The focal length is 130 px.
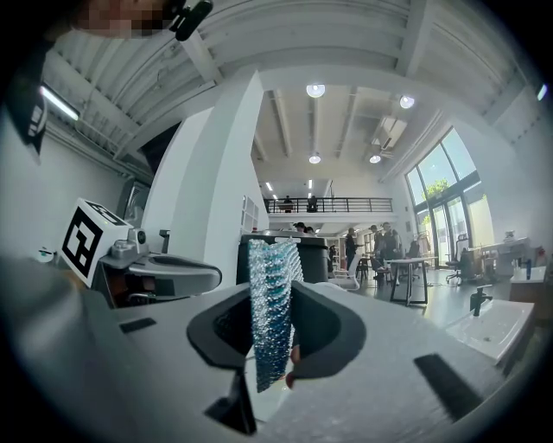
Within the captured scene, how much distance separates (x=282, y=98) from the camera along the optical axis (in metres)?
3.684

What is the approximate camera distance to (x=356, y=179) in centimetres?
618.6

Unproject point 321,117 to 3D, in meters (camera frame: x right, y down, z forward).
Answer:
(1.657, -3.898, 4.227)

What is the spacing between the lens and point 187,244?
0.412m

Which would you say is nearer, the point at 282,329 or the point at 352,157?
the point at 282,329

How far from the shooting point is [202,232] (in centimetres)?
41.2

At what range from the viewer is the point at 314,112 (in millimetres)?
4040

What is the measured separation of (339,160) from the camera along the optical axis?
609.9cm

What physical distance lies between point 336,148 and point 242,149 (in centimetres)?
651.2

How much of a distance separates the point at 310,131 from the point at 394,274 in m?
6.133

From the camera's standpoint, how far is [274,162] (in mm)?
6455

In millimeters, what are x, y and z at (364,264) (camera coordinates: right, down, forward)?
(3144, 1778, 4162)

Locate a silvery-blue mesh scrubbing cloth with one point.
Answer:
(270,311)

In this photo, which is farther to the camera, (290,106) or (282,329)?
(290,106)

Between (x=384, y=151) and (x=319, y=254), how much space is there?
672.4 centimetres

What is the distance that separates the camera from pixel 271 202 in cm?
694.9

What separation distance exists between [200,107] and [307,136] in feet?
17.649

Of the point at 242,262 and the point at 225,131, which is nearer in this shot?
the point at 225,131
